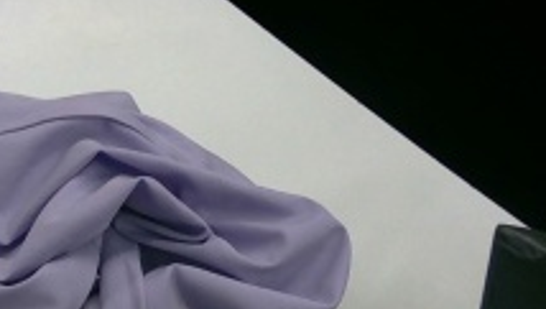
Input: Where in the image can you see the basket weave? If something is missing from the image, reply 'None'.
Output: None
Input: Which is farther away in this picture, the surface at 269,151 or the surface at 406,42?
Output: The surface at 406,42
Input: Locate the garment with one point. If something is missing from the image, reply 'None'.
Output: 121,287
